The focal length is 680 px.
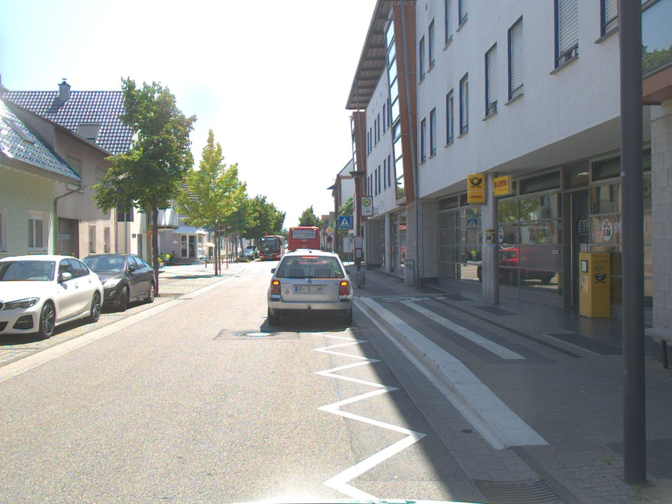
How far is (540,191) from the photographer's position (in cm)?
1626

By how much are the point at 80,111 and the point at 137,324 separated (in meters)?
30.1

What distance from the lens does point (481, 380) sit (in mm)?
7350

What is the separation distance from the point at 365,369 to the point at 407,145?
57.4 feet

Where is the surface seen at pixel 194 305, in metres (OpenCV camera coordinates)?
(-4.07, 1.45, 19.49)

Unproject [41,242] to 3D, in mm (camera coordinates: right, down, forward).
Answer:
(-11006, -336, 25232)

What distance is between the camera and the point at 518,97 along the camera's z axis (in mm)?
13348

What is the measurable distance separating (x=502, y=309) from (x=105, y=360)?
343 inches

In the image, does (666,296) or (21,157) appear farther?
(21,157)

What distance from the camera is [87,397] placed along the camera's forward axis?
718 cm

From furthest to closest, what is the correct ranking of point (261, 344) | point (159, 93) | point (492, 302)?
1. point (159, 93)
2. point (492, 302)
3. point (261, 344)

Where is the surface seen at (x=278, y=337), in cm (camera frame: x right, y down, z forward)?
(-101, 142, 1183)

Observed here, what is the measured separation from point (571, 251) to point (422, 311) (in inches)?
140

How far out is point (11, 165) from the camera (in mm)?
20025

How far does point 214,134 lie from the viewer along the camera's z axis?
41.2 meters

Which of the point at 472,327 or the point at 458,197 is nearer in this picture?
the point at 472,327

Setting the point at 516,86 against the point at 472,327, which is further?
the point at 516,86

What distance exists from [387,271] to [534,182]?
19717 mm

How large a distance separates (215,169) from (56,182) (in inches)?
677

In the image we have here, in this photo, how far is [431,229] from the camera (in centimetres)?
2506

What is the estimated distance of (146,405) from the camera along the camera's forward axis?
6.69 metres

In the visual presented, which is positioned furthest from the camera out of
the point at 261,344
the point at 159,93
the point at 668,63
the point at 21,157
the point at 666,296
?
the point at 159,93

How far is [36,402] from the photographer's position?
702cm
